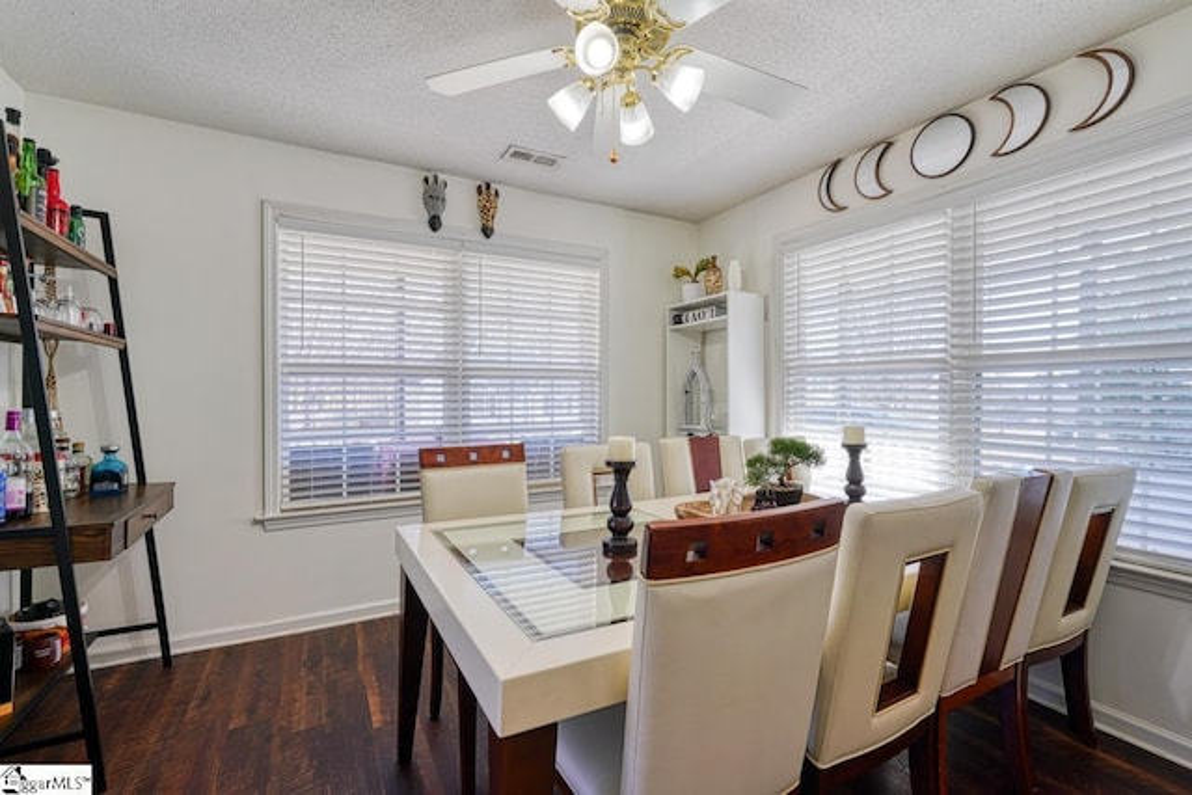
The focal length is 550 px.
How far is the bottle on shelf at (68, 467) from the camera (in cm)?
219.9
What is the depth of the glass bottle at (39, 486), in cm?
186.3
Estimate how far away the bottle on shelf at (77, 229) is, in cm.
225.2
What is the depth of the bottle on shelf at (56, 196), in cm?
200.4
